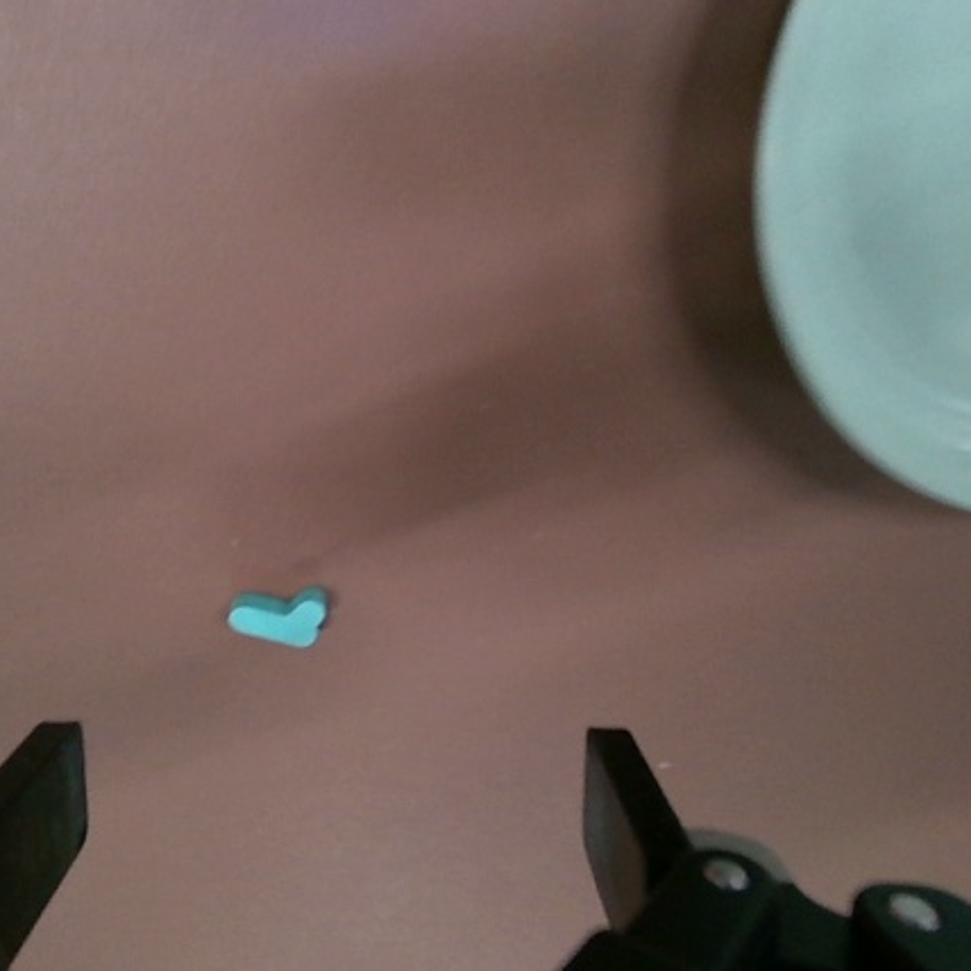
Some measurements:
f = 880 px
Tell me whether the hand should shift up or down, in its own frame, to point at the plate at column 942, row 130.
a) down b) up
b) up
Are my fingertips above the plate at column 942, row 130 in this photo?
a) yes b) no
b) no
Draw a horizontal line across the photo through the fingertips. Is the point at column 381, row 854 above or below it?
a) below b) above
a) below
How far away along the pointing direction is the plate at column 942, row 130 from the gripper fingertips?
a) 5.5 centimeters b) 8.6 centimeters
a) 5.5 centimeters
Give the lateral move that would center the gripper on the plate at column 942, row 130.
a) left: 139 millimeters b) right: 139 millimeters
b) right: 139 millimeters
